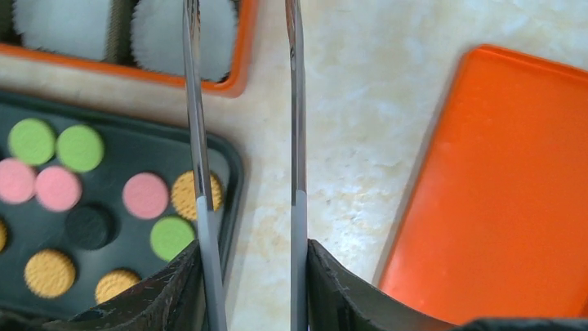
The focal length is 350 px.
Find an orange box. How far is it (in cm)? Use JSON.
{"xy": [231, 87], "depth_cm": 28.0}
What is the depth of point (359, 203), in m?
0.341
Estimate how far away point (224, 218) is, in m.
0.344
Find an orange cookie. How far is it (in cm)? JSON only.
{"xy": [51, 270], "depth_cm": 35.7}
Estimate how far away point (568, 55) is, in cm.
31.2
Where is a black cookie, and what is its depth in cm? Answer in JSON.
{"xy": [89, 225], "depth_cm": 35.1}
